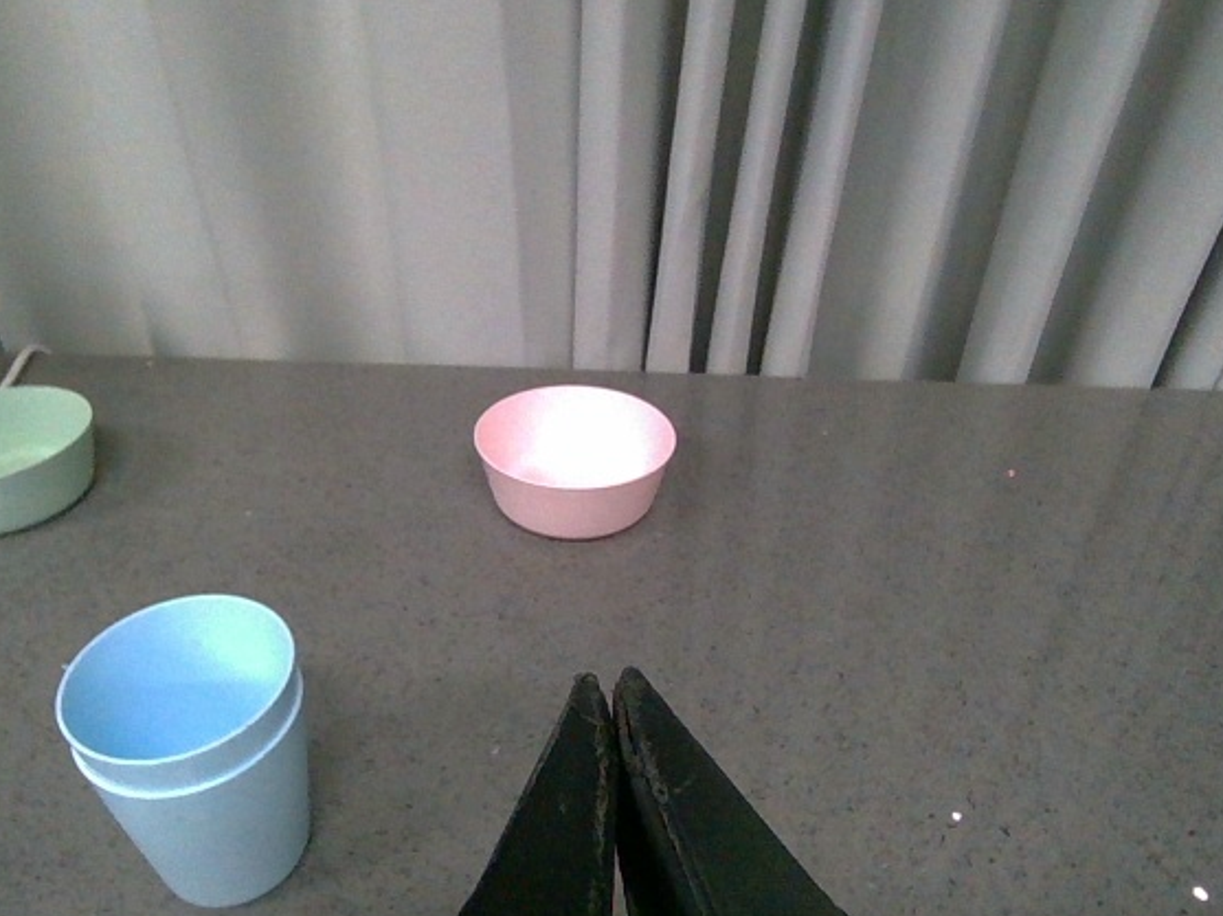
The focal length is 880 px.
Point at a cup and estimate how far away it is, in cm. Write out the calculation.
Pixel: (181, 719)
Edge pixels: (172, 600), (195, 904)
Apparent span = sqrt((195 - 172)^2 + (904 - 600)^2) = 305 px
True span: about 11.1 cm
Distance = focal length * true span / apparent span = 880 * 11.1 / 305 = 32.0 cm
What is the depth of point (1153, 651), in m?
0.434
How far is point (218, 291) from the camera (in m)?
0.698
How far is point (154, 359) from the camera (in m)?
0.738
